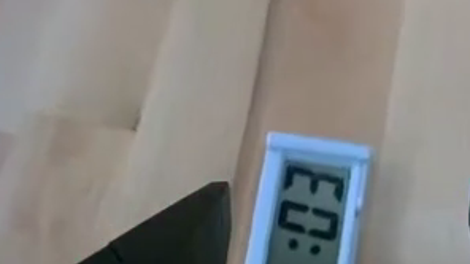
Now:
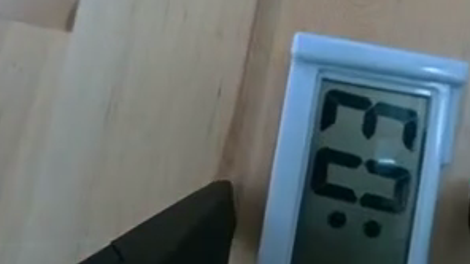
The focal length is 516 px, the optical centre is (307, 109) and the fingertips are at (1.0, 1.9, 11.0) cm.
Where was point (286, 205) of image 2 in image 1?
[262, 235]
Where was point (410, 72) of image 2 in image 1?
[338, 154]
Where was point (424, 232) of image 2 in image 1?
[346, 252]
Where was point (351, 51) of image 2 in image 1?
[302, 142]
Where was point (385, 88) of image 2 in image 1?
[322, 164]
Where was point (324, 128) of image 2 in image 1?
[286, 188]
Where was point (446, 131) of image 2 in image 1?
[359, 189]
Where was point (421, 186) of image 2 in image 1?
[344, 224]
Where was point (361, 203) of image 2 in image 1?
[308, 234]
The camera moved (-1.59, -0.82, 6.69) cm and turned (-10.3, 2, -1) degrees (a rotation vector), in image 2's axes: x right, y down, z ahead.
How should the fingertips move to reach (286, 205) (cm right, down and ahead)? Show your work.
In image 1: (262, 235)
Lens distortion: small
With the camera's turn undone = (262, 235) rotated by (10.3, -2, 1) degrees = (244, 139)
Shift in y = 139 − 205 = -66 px
Pixels from centre = 139 − 109 = 30 px
Depth = (focal length × move down − pixels from centre × move ahead) / shift = (516 × (-0.82) − 30 × 6.69) / (-66) = (-423.12 − 200.7) / (-66) = -623.82 / (-66) = 9.5 cm
Right of the camera = (x − centre x) × depth / focal length = (286 − 307) × 9.5 / 516 = -0.4 cm
Down from the camera = (y − centre y) × depth / focal length = (205 − 109) × 9.5 / 516 = 1.8 cm
From the fingertips = (right, down, depth) − fingertips = (-0.4, 1.8, 9.5) − (1.0, 1.9, 11.0) = (-1.4, -0.1, -1.5) cm
Between the fingers? yes
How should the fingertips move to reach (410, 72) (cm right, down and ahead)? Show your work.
In image 1: (338, 154)
Lens distortion: small
With the camera's turn undone = (338, 154) rotated by (10.3, -2, 1) degrees = (320, 61)
Shift in x = 320 − 410 = -90 px
Pixels from centre = 320 − 307 = 13 px
Depth = (focal length × move right − pixels from centre × move ahead) / shift = (516 × (-1.59) − 13 × 6.69) / (-90) = (-820.44 − 86.97) / (-90) = -907.41 / (-90) = 10.1 cm
Right of the camera = (x − centre x) × depth / focal length = (410 − 307) × 10.1 / 516 = 2.0 cm
Down from the camera = (y − centre y) × depth / focal length = (72 − 109) × 10.1 / 516 = -0.7 cm
From the fingertips = (right, down, depth) − fingertips = (2.0, -0.7, 10.1) − (1.0, 1.9, 11.0) = (1.0, -2.6, -0.9) cm
Between the fingers? no
